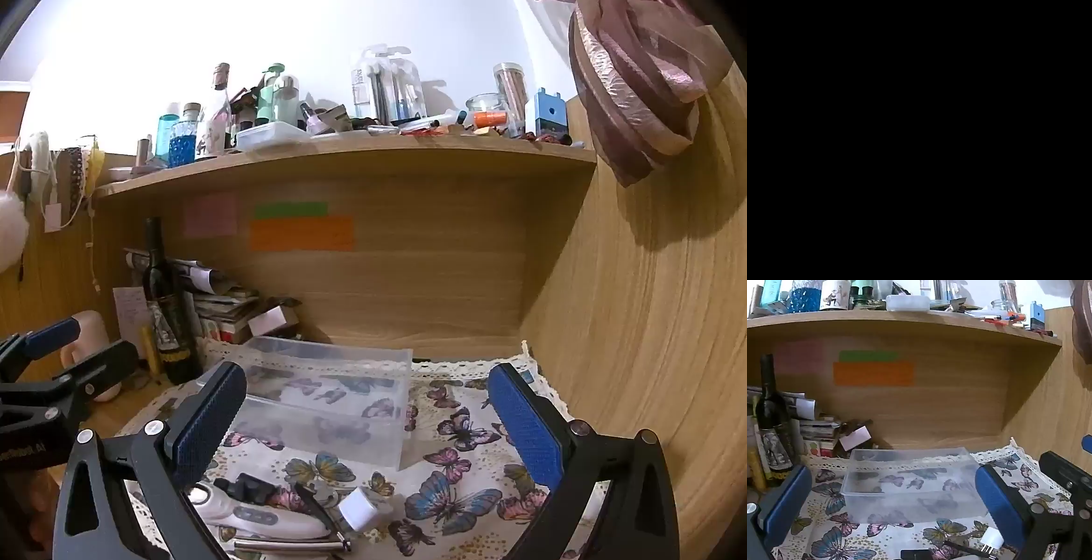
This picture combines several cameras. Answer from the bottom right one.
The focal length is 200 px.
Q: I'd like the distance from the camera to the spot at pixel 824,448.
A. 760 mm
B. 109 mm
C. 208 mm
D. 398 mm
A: D. 398 mm
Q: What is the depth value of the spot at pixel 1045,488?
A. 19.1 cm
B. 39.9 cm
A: B. 39.9 cm
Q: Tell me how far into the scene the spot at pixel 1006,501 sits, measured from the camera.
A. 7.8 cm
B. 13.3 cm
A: A. 7.8 cm
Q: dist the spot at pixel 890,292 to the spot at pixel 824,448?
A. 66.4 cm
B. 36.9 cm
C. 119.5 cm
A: B. 36.9 cm
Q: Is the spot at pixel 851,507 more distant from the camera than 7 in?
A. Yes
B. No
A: A. Yes
